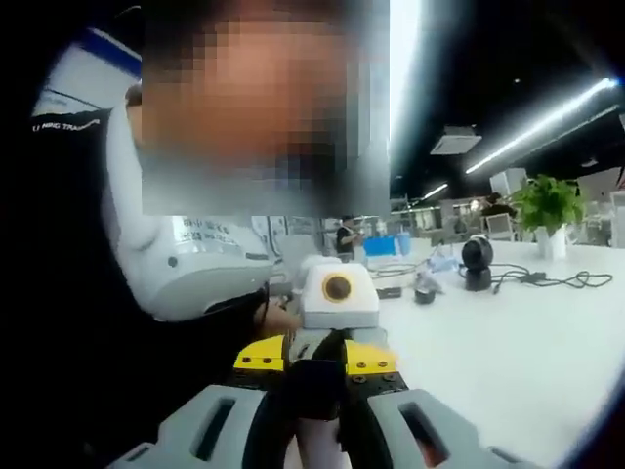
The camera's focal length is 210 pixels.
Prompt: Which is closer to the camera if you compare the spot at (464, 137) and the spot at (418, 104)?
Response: spot at (418, 104)

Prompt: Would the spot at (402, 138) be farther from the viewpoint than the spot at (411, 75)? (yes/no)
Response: yes

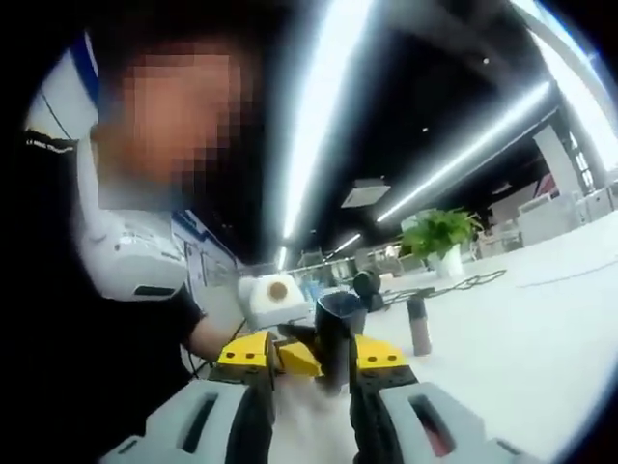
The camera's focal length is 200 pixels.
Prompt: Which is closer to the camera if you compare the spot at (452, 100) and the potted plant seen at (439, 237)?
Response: potted plant seen at (439, 237)

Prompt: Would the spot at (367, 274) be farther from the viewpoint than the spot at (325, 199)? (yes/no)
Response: no

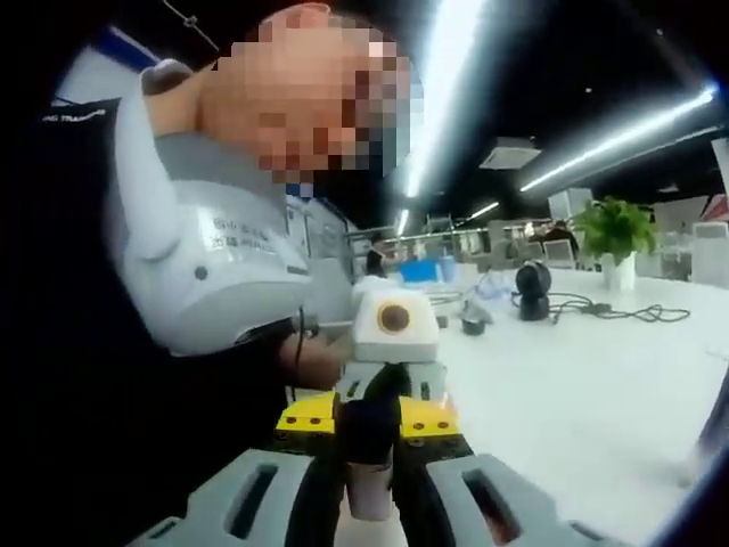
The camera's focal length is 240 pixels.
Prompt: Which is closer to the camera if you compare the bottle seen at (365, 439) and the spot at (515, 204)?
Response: bottle seen at (365, 439)

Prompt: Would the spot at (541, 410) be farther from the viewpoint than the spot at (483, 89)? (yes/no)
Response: no

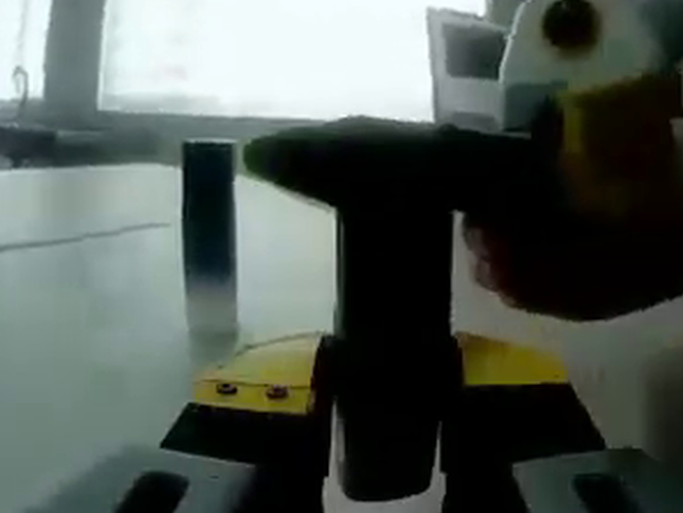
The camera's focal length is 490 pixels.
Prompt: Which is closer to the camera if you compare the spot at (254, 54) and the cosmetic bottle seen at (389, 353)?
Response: cosmetic bottle seen at (389, 353)

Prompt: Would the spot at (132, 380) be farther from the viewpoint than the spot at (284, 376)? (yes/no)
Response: yes

